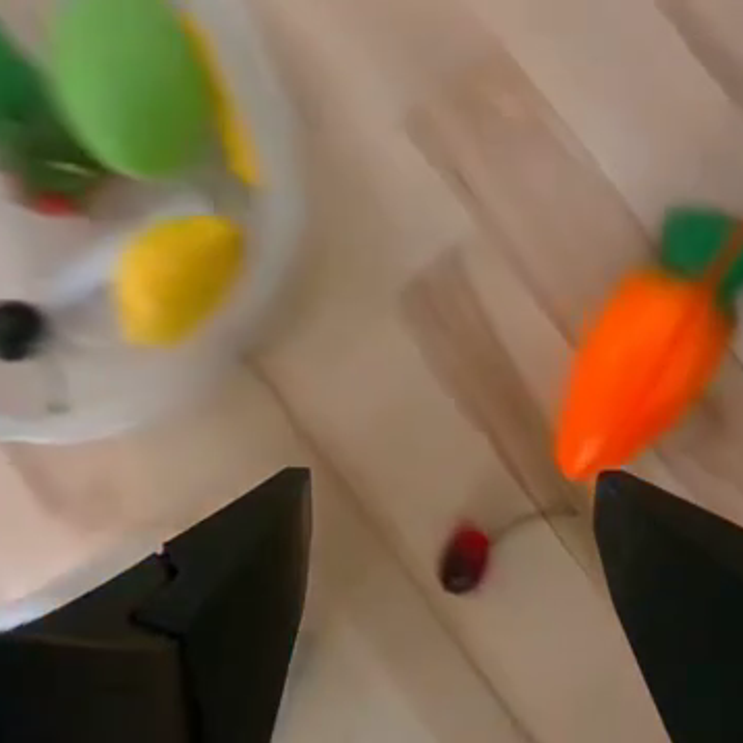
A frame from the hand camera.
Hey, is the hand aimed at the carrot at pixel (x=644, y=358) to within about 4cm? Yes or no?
No.
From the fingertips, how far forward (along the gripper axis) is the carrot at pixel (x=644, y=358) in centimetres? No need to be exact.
11
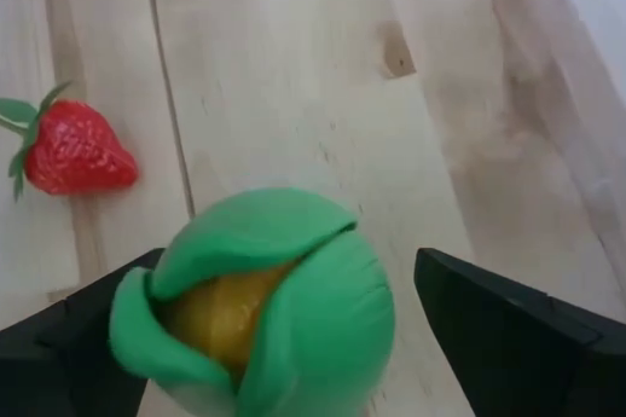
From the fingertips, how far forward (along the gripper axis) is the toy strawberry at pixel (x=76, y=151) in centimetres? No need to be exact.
2
